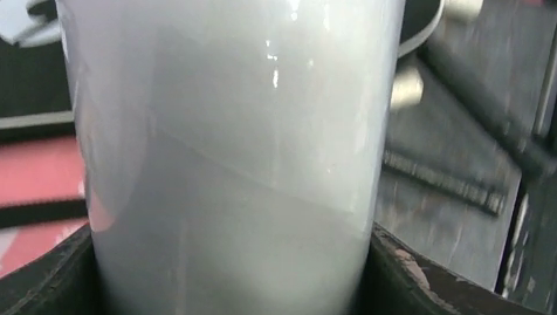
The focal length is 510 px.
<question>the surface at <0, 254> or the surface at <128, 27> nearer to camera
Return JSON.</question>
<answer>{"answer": "surface at <128, 27>"}</answer>
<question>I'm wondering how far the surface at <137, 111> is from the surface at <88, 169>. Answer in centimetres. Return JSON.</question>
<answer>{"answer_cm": 2.1}</answer>
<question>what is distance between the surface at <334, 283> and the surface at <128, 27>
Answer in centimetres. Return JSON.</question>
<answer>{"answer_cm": 6.2}</answer>
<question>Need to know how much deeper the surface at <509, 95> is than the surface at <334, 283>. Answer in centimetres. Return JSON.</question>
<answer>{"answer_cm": 41.4}</answer>
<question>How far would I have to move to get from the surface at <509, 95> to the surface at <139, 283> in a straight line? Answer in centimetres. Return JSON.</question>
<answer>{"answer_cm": 49.7}</answer>
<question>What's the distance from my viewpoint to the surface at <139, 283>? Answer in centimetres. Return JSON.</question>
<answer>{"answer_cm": 9.5}</answer>
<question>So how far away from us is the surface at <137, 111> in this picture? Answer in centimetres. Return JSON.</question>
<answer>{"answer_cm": 7.9}</answer>
